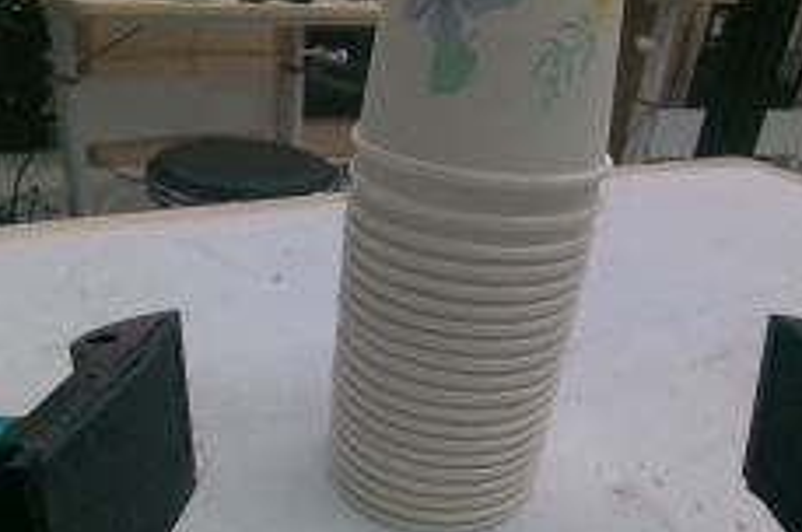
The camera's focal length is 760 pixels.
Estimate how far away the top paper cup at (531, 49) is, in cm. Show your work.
Physical span: about 5.8 cm
Endpoints: (378, 32), (614, 59)
Span in the image = sqrt((614 - 378)^2 + (59 - 32)^2) = 238 px
Distance from the camera = focal length * physical span / span in the image = 760 * 5.8 / 238 = 18.5 cm
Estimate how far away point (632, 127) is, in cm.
233.6
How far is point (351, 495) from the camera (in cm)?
24.4
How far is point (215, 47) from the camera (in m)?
1.955
